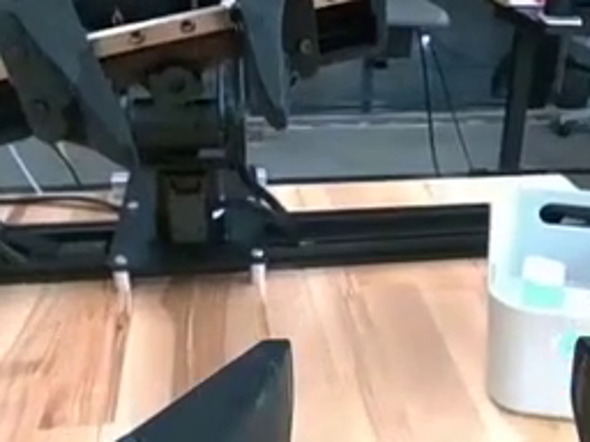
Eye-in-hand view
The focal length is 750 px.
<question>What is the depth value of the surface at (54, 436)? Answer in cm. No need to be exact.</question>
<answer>45 centimetres.</answer>
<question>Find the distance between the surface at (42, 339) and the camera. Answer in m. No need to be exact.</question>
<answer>0.54 metres.</answer>
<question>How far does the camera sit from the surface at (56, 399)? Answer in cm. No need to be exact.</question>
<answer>48 centimetres.</answer>
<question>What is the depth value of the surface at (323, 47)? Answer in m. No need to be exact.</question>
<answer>0.31 metres.</answer>
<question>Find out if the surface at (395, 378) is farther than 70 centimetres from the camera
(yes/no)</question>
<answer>No.</answer>
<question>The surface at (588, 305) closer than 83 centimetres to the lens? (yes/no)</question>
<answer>Yes.</answer>
